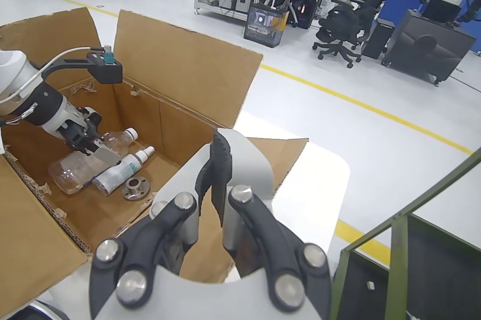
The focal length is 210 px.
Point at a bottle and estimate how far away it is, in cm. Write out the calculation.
Position in the image: (111, 178)
Edges: (98, 188), (151, 146)
Apparent span = sqrt((151 - 98)**2 + (188 - 146)**2) = 68 px
Physical span ~ 13.5 cm
Depth = focal length * physical span / apparent span = 210 * 13.5 / 68 = 41.7 cm
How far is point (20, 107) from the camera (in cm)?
24.2
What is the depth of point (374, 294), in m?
0.743
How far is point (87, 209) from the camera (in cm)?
38.6
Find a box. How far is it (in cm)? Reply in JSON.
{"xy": [11, 244], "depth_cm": 18.0}
